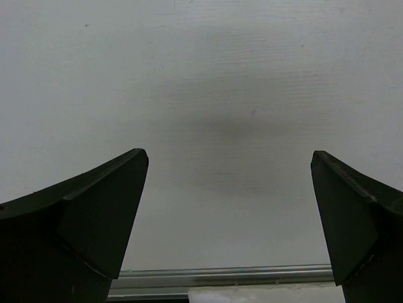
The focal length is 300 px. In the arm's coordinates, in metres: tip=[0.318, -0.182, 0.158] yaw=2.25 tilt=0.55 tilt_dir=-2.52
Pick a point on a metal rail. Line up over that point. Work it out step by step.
Metal rail: pixel (221, 276)
Spot straight below the gripper: (229, 89)
Error right in the image ≈ -0.012 m
Error up in the image ≈ -0.244 m
Image right, in the arm's axes = (cos(yaw), sin(yaw)) = (cos(2.25), sin(2.25)) = (-0.628, 0.778)
Image up, in the arm's axes = (-sin(yaw), cos(yaw)) = (-0.778, -0.628)
Move = error right · image right + error up · image up = -0.012 · (-0.628, 0.778) + (-0.244) · (-0.778, -0.628) = (0.197, 0.144) m
New position = tip + move = (0.318, -0.182) + (0.197, 0.144) = (0.515, -0.038) m
Length of the move = √(0.197² + 0.144²) = 0.244 m
Lined up already (within 0.02 m)? 0.244 ≥ 0.02, so no
